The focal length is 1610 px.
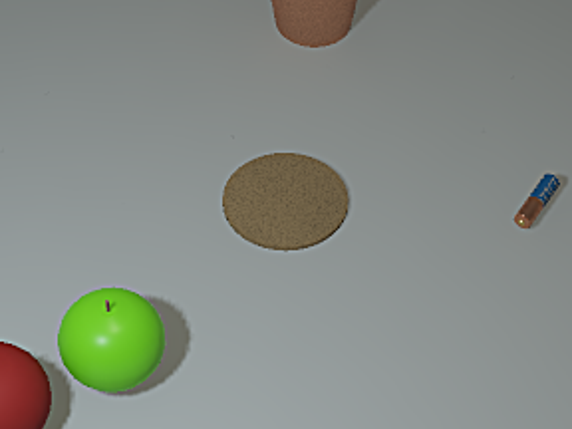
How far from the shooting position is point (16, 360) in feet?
3.459

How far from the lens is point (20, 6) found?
136.0 cm

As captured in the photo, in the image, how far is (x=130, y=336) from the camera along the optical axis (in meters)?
1.073

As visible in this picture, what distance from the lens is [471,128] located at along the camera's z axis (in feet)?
4.193

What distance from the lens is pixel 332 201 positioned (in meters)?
1.222
